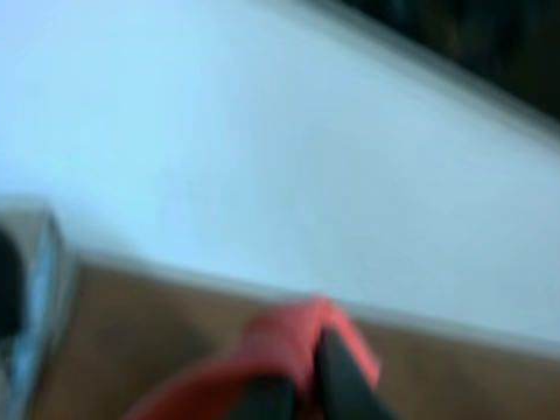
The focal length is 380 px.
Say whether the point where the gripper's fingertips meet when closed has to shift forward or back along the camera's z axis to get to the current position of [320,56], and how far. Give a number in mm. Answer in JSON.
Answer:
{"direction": "forward", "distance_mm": 276}

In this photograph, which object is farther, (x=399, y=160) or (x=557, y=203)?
(x=557, y=203)

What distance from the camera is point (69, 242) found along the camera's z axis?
0.47 metres

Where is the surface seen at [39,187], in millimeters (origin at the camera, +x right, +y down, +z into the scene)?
(-262, -25, 431)

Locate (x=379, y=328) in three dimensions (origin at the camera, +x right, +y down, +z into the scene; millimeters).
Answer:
(167, 197, 620)

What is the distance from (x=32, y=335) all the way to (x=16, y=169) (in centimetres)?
19.2

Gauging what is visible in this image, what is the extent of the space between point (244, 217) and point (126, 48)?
216mm

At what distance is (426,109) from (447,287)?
0.30 m

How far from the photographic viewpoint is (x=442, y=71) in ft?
1.30

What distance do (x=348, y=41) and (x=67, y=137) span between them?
0.30 metres

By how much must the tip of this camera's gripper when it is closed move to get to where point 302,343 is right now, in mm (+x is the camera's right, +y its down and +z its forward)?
(-1, -5, -13)

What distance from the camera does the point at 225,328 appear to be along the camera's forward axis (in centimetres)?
51.9

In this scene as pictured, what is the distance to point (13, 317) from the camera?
0.31 m

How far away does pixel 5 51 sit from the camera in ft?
1.16

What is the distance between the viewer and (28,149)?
40.7 cm

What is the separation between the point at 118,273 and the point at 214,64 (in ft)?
0.97

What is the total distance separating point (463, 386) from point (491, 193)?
1.165ft

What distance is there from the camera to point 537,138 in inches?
17.30

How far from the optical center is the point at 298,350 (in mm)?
79

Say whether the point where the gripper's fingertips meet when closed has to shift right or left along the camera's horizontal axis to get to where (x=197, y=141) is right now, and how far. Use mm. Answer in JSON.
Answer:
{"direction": "left", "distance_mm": 93}

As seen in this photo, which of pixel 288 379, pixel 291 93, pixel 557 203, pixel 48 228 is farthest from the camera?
pixel 557 203

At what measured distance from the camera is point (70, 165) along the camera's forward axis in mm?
418

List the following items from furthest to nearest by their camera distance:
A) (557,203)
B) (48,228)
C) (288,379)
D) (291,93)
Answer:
(557,203) > (48,228) > (291,93) > (288,379)

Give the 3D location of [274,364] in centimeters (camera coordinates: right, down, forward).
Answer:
(-0.1, 2.9, 7.1)

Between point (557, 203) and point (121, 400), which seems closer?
point (121, 400)

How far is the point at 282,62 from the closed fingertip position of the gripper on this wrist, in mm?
329

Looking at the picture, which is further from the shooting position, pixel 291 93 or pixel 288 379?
pixel 291 93
